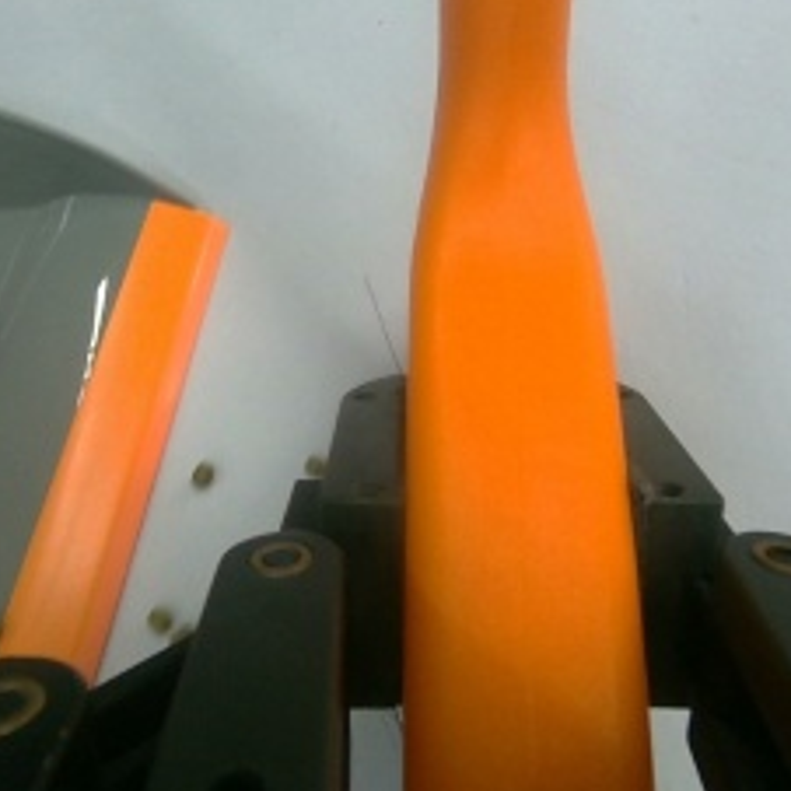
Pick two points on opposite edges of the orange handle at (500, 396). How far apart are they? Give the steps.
Real span ≈ 2.3 cm
Opposite edges: (408, 399), (618, 393)
Span in the image = sqrt((618 - 408)^2 + (399 - 393)^2) = 210 px
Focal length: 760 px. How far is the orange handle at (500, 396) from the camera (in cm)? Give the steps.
Distance = focal length * real span / span in the image = 760 * 2.3 / 210 = 8.3 cm
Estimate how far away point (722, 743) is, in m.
0.071
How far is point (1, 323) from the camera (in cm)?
16.1
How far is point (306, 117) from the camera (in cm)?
18.2
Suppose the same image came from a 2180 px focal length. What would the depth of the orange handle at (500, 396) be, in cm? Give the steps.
Distance = focal length * real span / span in the image = 2180 * 2.3 / 210 = 23.9 cm
